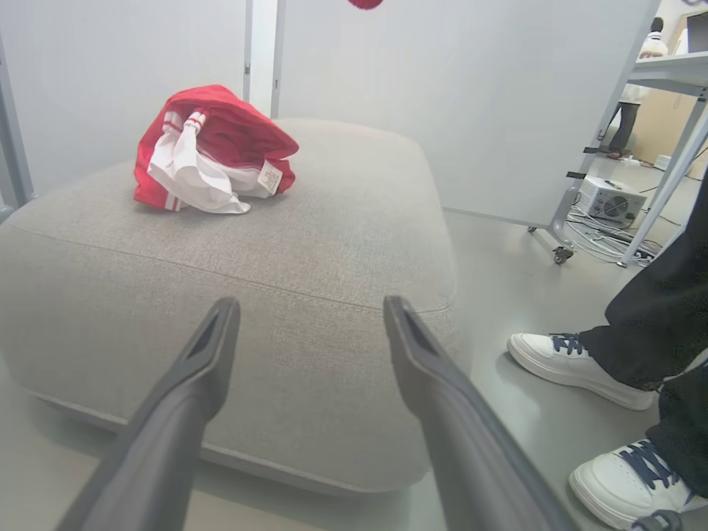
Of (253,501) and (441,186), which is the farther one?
(441,186)

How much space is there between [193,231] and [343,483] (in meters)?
0.303

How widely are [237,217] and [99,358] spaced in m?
0.202

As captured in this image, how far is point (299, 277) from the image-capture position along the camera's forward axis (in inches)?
12.77

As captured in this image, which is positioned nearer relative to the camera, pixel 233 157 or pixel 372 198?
pixel 233 157

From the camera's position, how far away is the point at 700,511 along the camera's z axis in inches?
21.80

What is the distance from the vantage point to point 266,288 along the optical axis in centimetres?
31.7

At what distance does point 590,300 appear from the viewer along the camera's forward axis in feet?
3.721

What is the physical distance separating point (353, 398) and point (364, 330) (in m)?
0.064

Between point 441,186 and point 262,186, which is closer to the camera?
point 262,186

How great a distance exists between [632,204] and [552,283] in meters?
1.036

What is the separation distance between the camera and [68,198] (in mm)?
368

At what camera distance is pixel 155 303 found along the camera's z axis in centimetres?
31.5

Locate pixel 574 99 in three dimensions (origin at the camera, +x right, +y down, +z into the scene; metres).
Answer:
(0.700, -0.529, 1.193)

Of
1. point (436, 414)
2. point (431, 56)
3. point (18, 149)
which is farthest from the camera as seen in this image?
point (431, 56)

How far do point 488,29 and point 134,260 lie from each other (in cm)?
125.7

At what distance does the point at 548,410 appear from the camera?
70.3cm

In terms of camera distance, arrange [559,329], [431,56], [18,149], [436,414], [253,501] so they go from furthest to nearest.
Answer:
[431,56]
[559,329]
[18,149]
[253,501]
[436,414]

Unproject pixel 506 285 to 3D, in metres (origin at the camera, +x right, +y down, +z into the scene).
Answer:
(0.446, 0.058, 1.120)

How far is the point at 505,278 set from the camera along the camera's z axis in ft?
3.792

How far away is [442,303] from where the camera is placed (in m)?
0.347

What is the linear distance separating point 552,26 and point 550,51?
69 millimetres

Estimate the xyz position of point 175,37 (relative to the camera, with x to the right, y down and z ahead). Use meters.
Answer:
(-0.484, -0.624, 0.909)
